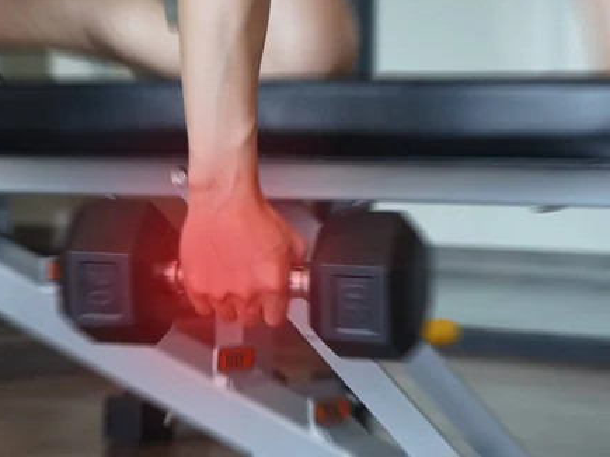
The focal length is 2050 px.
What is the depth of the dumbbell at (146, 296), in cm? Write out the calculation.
Edges: (62, 264), (428, 289)
Actual size ≈ 30.4 cm
Apparent size = √((428 − 62)² + (289 − 264)²) = 367 px
Depth = focal length × actual size ÷ apparent size = 2050 × 30.4 ÷ 367 = 169.8 cm
